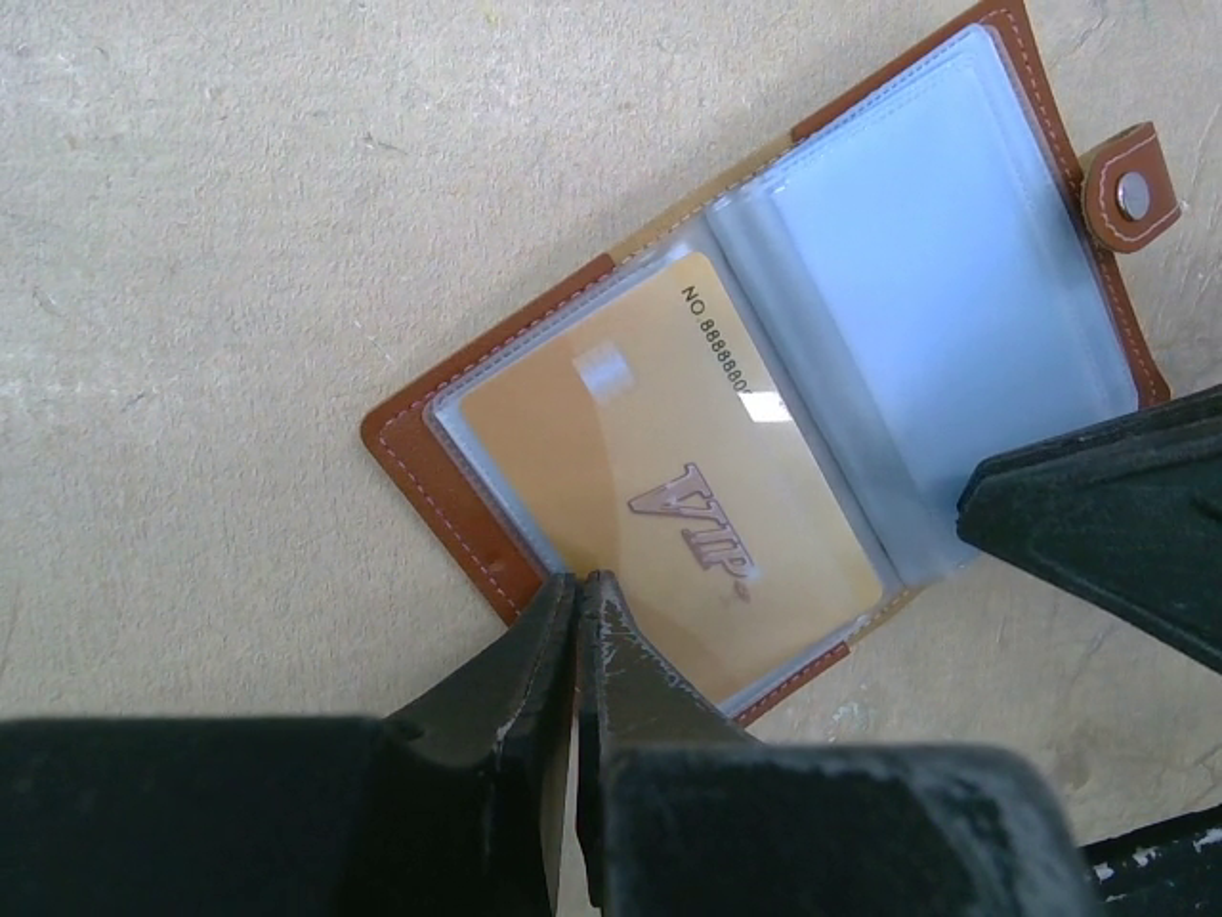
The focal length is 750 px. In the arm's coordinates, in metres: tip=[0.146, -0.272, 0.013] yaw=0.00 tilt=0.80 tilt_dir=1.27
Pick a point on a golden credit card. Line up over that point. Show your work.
Golden credit card: at (642, 434)
Going straight down, the gripper lands at: (569, 580)
Error right in the image ≈ 0.012 m
Error up in the image ≈ 0.030 m
Image right, in the arm's axes = (cos(yaw), sin(yaw)) = (cos(0.00), sin(0.00)) = (1.000, 0.000)
Image up, in the arm's axes = (-sin(yaw), cos(yaw)) = (0.000, 1.000)
Move = error right * image right + error up * image up = 0.012 * (1.000, 0.000) + 0.030 * (0.000, 1.000) = (0.012, 0.030) m
Goal = tip + move = (0.146, -0.272) + (0.012, 0.030) = (0.158, -0.242) m
Distance to move = sqrt(0.012^2 + 0.030^2) = 0.032 m
Lined up before moving (within 0.02 m)? 0.032 >= 0.02, so no
